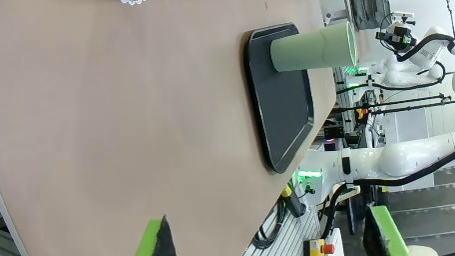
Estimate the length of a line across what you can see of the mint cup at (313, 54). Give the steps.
Actual size ≈ 6.8 cm
Edge pixels: (311, 32), (315, 67)
Size in pixels = sqrt((315 - 311)^2 + (67 - 32)^2) = 35 px
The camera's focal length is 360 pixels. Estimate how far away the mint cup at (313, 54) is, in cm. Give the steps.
Depth = focal length * actual size / size in pixels = 360 * 6.8 / 35 = 69.9 cm
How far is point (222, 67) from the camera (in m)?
0.52
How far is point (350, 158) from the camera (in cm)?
116.7
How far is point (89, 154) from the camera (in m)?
0.27
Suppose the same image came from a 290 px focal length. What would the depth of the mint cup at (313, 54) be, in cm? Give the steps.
Depth = focal length * actual size / size in pixels = 290 * 6.8 / 35 = 56.3 cm
